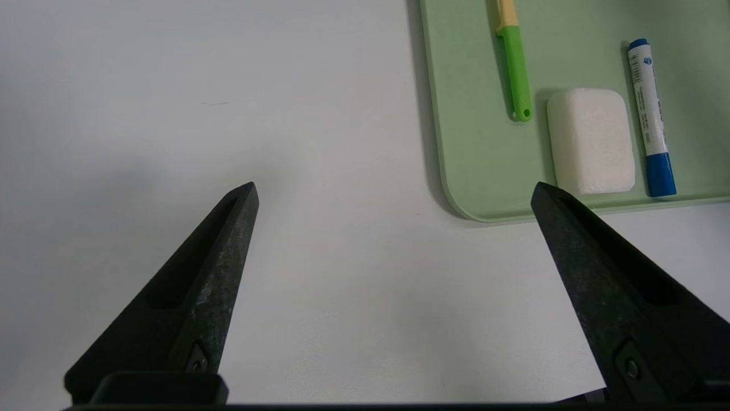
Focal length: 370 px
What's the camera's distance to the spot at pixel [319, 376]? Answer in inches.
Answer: 9.3
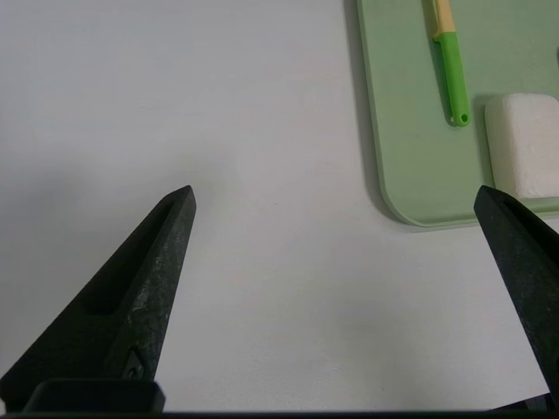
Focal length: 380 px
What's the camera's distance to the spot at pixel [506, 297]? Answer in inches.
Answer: 11.5
